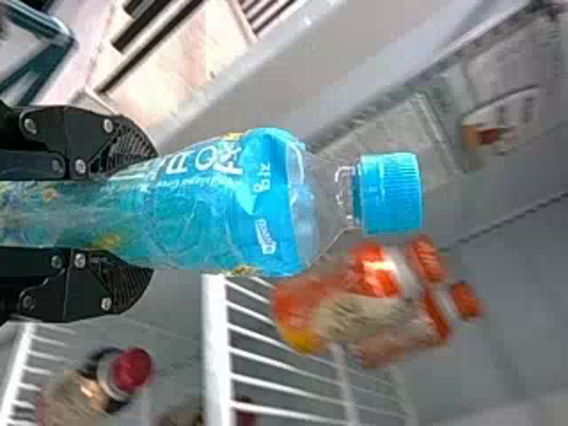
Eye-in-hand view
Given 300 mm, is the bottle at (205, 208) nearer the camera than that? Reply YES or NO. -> YES
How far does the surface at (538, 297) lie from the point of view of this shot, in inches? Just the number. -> 18.0
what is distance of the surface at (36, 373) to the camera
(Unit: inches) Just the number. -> 15.9
